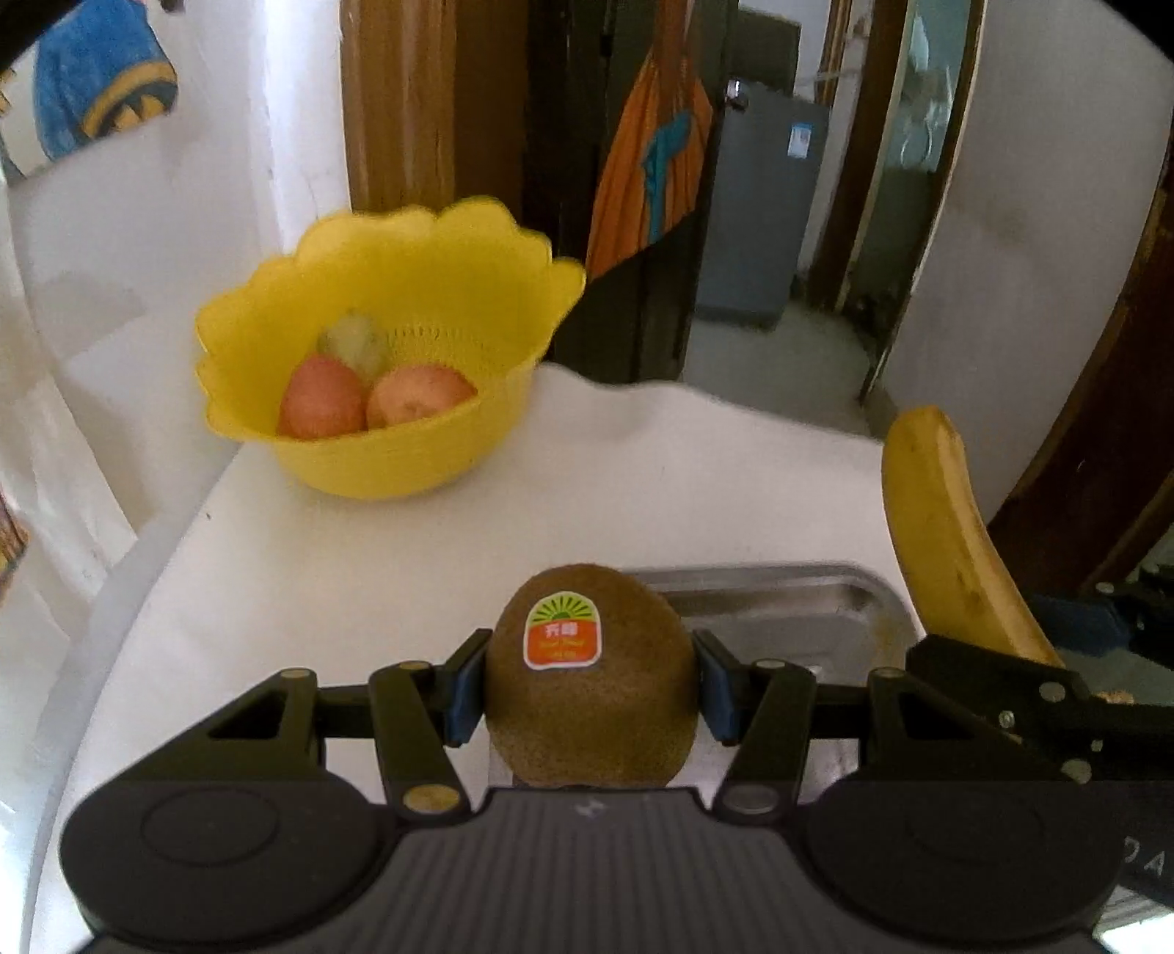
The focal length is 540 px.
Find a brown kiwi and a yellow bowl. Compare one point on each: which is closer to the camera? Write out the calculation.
Brown kiwi: at (617, 720), depth ≈ 10.8 cm
Yellow bowl: at (467, 289), depth ≈ 32.2 cm
Depths: 10.8 < 32.2
Closer to the camera: brown kiwi
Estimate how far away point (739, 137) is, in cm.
121.4
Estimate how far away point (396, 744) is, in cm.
7.3
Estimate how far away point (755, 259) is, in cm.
154.9
